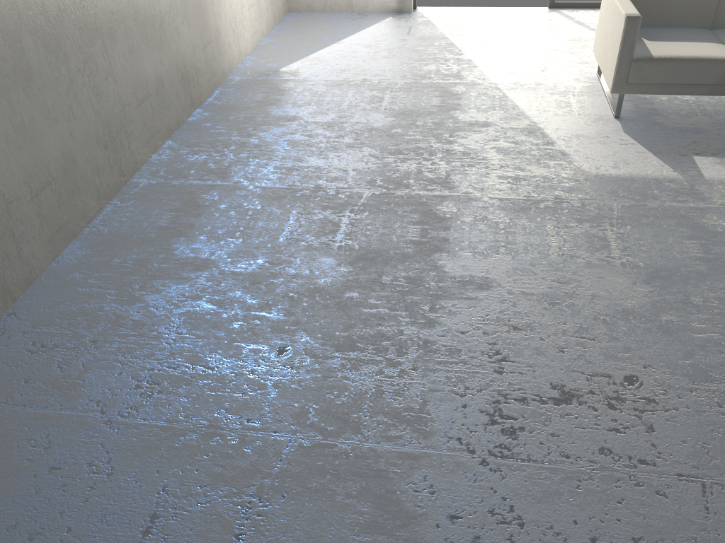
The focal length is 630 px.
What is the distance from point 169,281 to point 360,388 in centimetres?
102

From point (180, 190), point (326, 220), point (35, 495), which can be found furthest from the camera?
point (180, 190)

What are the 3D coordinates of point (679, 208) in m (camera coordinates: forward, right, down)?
(2.95, 1.49, -0.29)

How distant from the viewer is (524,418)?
198 cm

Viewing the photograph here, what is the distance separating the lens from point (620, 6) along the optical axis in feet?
11.9

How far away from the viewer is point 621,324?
232cm

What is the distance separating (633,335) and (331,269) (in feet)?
3.94

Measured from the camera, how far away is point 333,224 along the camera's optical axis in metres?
2.95

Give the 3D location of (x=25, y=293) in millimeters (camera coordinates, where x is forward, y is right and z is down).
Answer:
(2604, -1399, 92)

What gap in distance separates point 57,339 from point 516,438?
170 centimetres

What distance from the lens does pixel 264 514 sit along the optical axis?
175 cm

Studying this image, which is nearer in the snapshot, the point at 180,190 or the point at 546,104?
the point at 180,190

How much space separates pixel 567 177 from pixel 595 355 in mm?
1323

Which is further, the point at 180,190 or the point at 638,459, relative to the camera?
the point at 180,190

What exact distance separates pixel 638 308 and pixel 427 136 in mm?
1739

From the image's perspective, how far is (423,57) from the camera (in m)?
4.83

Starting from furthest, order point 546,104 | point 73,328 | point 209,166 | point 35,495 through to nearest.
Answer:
1. point 546,104
2. point 209,166
3. point 73,328
4. point 35,495

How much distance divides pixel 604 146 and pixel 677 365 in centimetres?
171

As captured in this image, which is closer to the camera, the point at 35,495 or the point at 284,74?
the point at 35,495

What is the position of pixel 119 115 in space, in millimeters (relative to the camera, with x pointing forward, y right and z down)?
(3236, -1253, -805)

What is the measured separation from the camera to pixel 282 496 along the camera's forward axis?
70.4 inches

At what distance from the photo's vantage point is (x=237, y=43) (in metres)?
4.81

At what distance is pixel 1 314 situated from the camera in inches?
97.9
